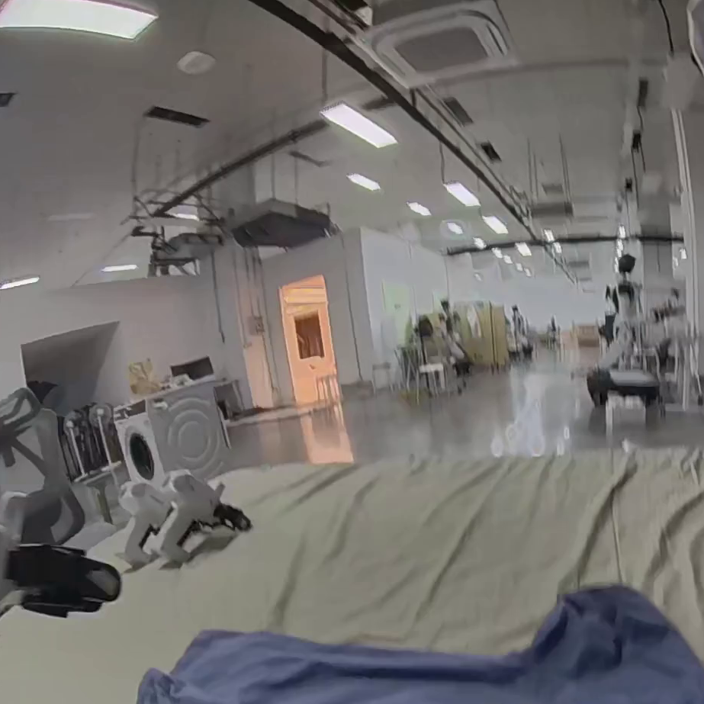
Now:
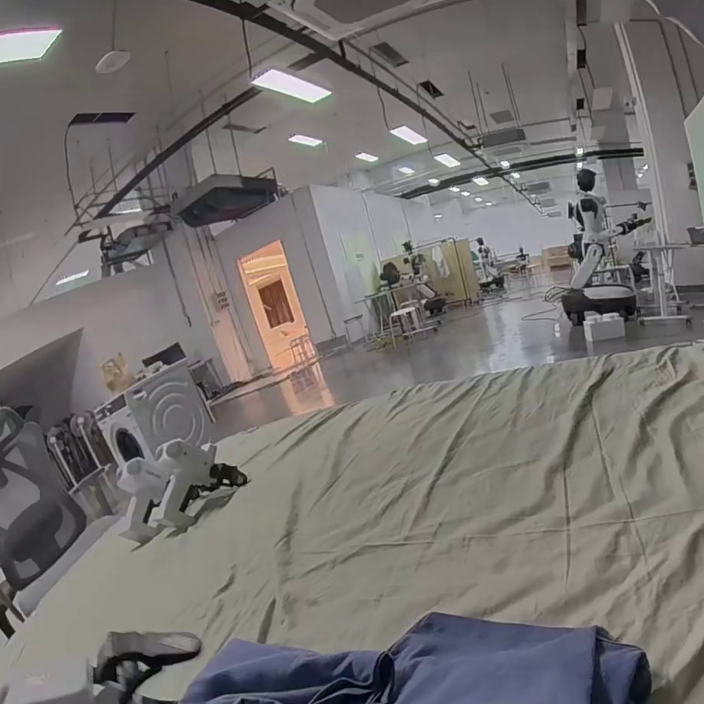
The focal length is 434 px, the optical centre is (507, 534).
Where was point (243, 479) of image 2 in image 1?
[247, 524]
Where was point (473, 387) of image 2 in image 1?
[493, 467]
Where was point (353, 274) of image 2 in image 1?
[388, 322]
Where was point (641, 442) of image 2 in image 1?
[660, 559]
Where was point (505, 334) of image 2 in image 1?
[526, 405]
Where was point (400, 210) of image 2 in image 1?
[443, 266]
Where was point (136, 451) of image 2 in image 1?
[147, 459]
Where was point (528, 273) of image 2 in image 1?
[556, 346]
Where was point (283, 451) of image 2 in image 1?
[291, 502]
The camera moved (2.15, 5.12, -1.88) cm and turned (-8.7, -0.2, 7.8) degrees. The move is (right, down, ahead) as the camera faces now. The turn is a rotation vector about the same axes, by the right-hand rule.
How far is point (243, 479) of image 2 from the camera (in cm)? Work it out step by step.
In image 1: (247, 524)
Lens distortion: too large to triangulate
Estimated depth: about 88.4 cm
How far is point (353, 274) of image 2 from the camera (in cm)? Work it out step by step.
In image 1: (388, 322)
Lens distortion: too large to triangulate
Estimated depth: about 607.8 cm
